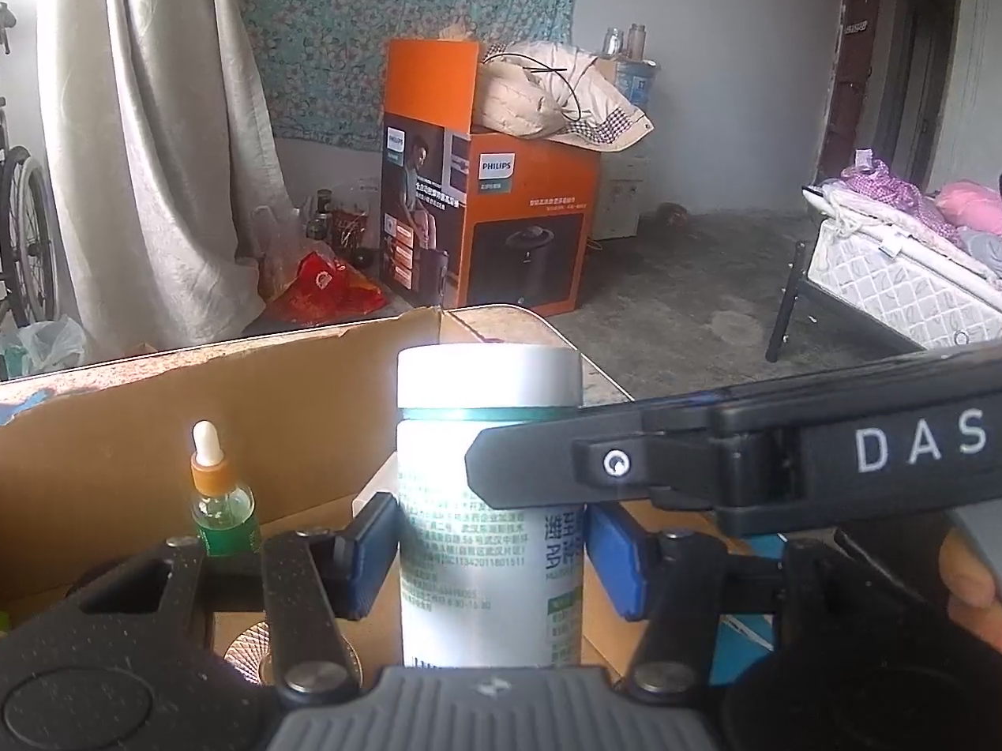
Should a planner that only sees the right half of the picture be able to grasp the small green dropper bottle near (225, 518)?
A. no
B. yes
A.
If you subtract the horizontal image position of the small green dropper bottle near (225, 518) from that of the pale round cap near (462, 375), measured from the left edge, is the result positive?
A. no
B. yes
B.
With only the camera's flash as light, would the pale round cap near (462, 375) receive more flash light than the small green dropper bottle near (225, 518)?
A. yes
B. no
A.
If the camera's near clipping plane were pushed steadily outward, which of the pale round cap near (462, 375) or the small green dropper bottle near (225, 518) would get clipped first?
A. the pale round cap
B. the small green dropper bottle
A.
